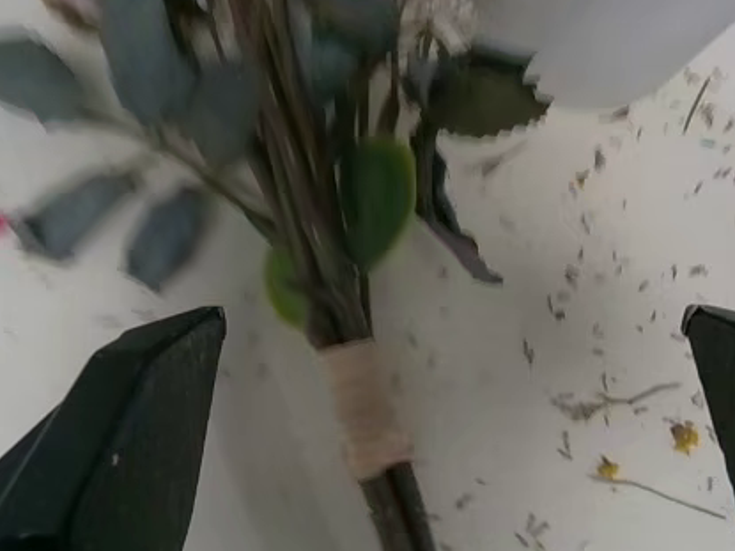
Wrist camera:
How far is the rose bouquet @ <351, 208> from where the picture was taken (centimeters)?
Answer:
13.5 centimeters
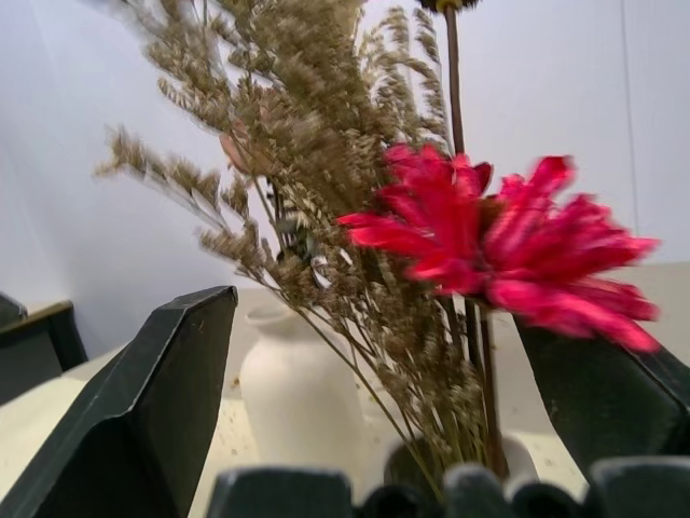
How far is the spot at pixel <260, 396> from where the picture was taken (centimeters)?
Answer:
26.8 centimeters
